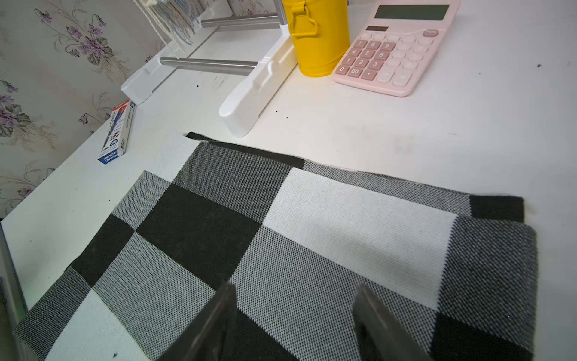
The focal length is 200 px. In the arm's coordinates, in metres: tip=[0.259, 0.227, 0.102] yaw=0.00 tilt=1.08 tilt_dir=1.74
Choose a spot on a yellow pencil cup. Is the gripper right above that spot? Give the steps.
Yellow pencil cup: at (317, 19)
Spot straight below the gripper: (324, 307)
Error right in the image: about 0.030 m (as if seen from straight overhead; perspective puts the point's pixel left of the landing spot)
Error up in the image: about 0.306 m
Image right, in the arm's axes = (cos(yaw), sin(yaw)) = (cos(0.00), sin(0.00)) = (1.000, 0.000)
Image up, in the arm's axes = (-sin(yaw), cos(yaw)) = (0.000, 1.000)
Move = error right * image right + error up * image up = 0.030 * (1.000, 0.000) + 0.306 * (0.000, 1.000) = (0.030, 0.306) m
Goal = tip + move = (0.259, 0.227) + (0.030, 0.306) = (0.289, 0.533) m
Distance to move = sqrt(0.030^2 + 0.306^2) = 0.307 m
Lined up (within 0.02 m)? 0.307 >= 0.02, so no
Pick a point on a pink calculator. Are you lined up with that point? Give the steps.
Pink calculator: at (383, 64)
Spot straight below the gripper: (324, 307)
Error right in the image: about 0.107 m
Error up in the image: about 0.268 m
Image right, in the arm's axes = (cos(yaw), sin(yaw)) = (cos(0.00), sin(0.00)) = (1.000, 0.000)
Image up, in the arm's axes = (-sin(yaw), cos(yaw)) = (0.000, 1.000)
Move = error right * image right + error up * image up = 0.107 * (1.000, 0.000) + 0.268 * (0.000, 1.000) = (0.107, 0.268) m
Goal = tip + move = (0.259, 0.227) + (0.107, 0.268) = (0.366, 0.495) m
Distance to move = sqrt(0.107^2 + 0.268^2) = 0.289 m
Lined up (within 0.02 m)? 0.289 >= 0.02, so no
